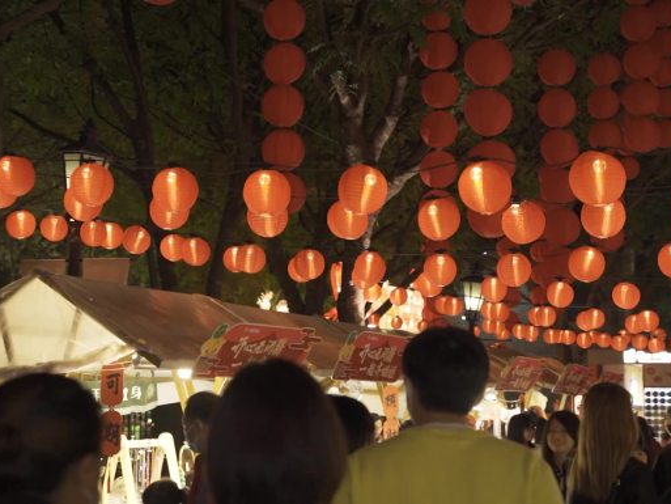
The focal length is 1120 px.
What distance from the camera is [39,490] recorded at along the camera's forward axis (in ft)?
8.59

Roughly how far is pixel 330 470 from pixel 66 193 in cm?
973

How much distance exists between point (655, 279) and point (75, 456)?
30.4 metres

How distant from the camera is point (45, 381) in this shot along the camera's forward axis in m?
2.72

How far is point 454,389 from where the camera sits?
3428mm

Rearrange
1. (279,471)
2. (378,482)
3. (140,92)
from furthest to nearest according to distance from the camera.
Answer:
(140,92) > (378,482) > (279,471)

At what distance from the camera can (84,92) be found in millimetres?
19123

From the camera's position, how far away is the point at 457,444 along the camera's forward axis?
3.35 m

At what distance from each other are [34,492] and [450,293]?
2720cm

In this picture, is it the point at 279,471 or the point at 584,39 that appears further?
the point at 584,39

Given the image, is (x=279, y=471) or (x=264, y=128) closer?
(x=279, y=471)

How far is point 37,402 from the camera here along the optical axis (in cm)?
266

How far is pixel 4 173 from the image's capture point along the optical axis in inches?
470

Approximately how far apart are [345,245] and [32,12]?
9191mm

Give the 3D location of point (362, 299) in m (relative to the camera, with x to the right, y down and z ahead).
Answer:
(0.44, 0.76, 18.02)

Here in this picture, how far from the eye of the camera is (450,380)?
3.43 m

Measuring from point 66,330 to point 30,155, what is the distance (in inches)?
549

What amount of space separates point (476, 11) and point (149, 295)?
4.26m

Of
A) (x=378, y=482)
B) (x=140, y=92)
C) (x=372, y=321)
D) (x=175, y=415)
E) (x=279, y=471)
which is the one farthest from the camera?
(x=372, y=321)

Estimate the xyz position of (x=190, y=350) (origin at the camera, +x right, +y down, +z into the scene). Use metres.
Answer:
(-1.23, 0.83, 9.54)

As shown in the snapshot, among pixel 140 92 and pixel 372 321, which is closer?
pixel 140 92

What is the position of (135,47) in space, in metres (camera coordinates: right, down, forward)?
(-2.91, -2.96, 16.28)

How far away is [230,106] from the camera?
18499mm
